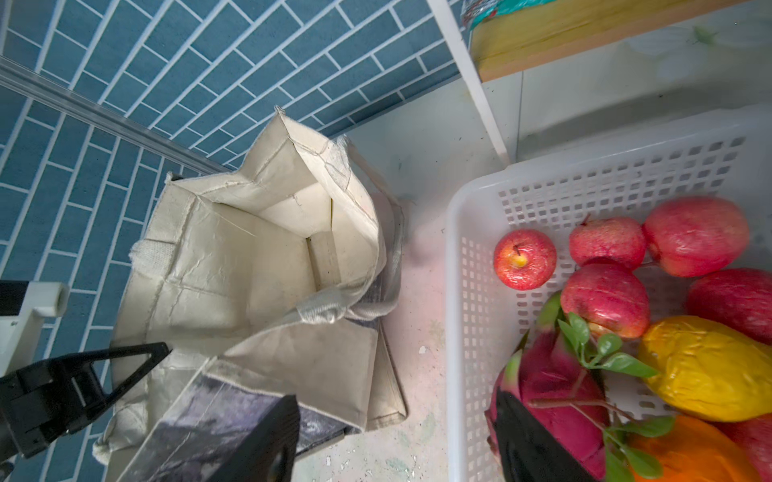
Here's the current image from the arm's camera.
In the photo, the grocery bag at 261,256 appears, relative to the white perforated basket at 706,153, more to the left.
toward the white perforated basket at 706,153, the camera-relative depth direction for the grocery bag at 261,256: closer
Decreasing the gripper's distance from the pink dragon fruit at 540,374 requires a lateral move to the right.
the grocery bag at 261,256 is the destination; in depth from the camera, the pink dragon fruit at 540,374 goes farther
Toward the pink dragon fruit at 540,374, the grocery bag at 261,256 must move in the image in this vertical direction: down.
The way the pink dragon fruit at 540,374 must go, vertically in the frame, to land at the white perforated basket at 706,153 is up.
